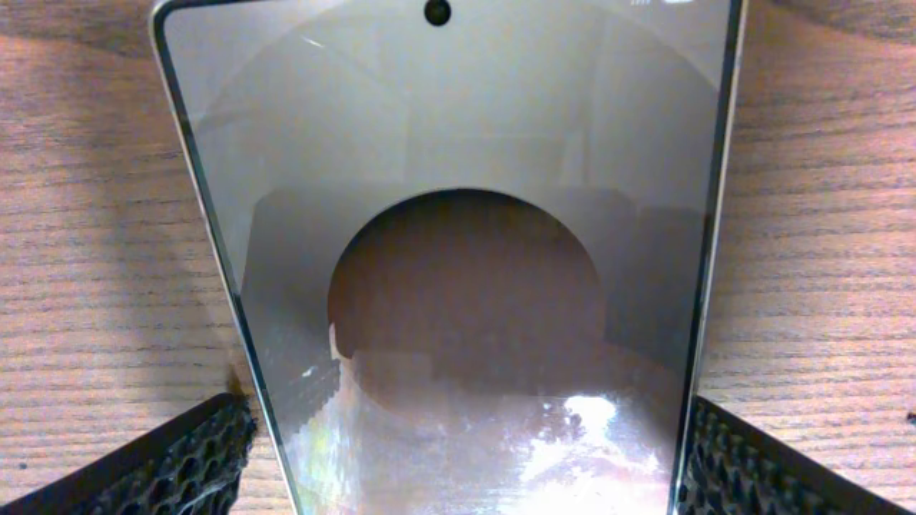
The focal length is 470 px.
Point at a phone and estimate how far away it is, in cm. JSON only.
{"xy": [455, 152], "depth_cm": 7.3}
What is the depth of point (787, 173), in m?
0.076
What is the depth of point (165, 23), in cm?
6.8
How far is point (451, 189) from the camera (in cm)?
7.5
